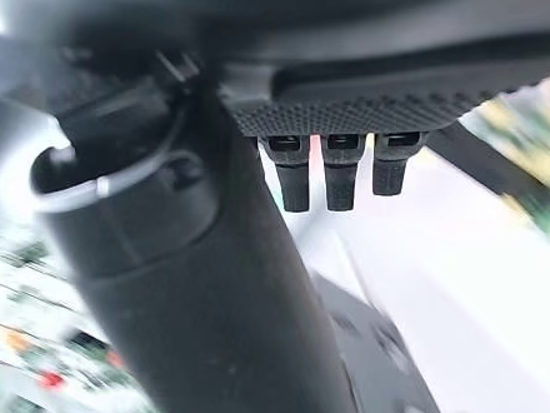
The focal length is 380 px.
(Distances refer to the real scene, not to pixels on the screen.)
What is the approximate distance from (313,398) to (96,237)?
0.178 ft

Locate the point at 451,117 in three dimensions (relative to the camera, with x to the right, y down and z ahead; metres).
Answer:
(0.034, -0.017, 0.072)

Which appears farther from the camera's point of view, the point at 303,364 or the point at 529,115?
the point at 529,115

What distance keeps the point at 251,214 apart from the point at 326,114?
0.024 meters

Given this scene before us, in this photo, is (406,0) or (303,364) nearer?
(406,0)

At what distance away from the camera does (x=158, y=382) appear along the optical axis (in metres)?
0.070

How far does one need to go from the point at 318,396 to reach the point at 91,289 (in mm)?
50

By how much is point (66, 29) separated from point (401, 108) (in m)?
0.052

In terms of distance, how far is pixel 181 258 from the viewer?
6.2cm

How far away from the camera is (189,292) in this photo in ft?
0.210

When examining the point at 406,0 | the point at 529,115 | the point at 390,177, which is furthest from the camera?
the point at 529,115

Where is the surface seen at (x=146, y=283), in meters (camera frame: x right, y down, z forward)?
(-0.021, 0.013, 0.062)

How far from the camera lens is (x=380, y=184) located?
0.149 m

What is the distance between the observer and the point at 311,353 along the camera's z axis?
0.249 feet

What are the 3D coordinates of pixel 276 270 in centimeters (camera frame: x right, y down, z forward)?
(0.0, 1.2, 7.0)

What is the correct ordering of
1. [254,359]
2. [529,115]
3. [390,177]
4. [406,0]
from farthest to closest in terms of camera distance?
[529,115] > [390,177] > [254,359] > [406,0]

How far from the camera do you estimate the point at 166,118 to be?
0.056 meters

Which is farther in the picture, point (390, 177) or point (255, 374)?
point (390, 177)

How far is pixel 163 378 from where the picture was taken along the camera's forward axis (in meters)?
0.070

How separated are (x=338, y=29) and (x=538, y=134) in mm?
471

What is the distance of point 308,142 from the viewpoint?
129mm

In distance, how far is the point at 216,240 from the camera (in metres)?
0.063

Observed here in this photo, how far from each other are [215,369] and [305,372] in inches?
0.74
